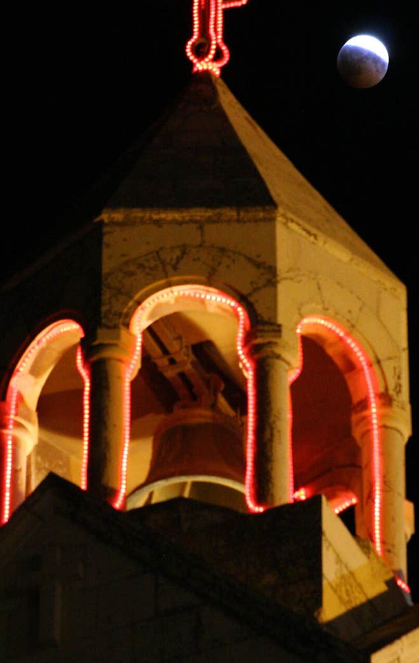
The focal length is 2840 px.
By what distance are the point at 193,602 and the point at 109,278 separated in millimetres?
5072

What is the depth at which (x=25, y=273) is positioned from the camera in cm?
3030

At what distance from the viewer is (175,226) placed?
96.1ft

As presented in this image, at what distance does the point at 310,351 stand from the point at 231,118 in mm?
3055

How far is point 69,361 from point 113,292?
3.46m

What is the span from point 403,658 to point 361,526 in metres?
4.59

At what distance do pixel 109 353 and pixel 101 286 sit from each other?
81 centimetres

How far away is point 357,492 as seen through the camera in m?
31.5

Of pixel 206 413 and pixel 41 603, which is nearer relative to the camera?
pixel 41 603

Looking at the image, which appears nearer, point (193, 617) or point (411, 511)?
point (193, 617)

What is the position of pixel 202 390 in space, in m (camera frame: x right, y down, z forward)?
(-0.08, 0.67, 32.42)

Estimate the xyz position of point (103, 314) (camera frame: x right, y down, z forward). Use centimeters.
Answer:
(-108, -17, 2889)

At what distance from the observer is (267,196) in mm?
29472

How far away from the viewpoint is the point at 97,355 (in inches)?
1129

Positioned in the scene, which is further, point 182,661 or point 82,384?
point 82,384

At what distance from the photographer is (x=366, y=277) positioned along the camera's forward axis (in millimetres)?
30143

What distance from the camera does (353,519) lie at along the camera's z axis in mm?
38919

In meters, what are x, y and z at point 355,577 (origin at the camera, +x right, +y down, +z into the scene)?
(1.38, 2.32, 26.79)

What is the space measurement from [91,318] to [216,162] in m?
2.48

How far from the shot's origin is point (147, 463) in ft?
111

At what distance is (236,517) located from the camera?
26791 mm
